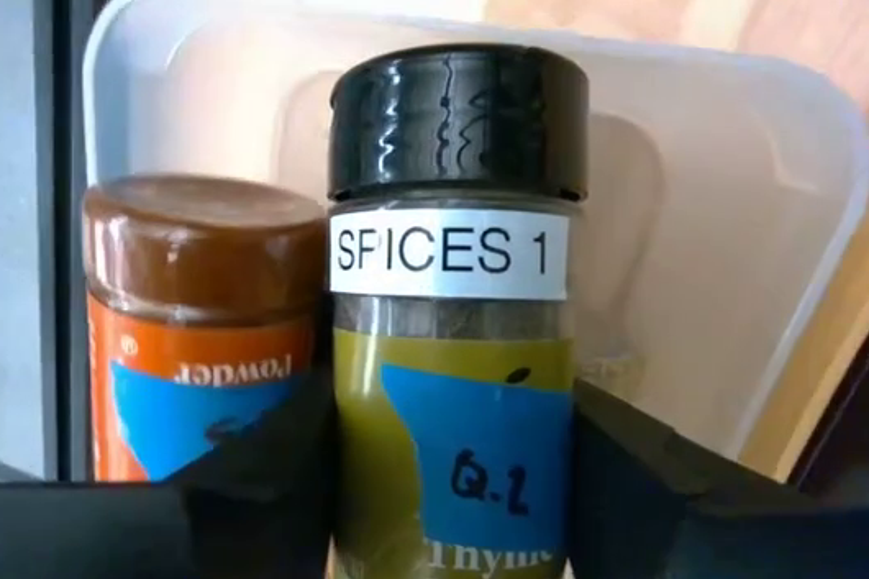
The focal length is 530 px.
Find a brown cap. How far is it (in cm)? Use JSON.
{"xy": [204, 243], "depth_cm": 8.3}
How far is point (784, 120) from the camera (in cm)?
12.6
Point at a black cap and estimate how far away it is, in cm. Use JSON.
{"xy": [463, 115], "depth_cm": 7.4}
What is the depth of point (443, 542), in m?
0.076
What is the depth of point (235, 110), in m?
0.161
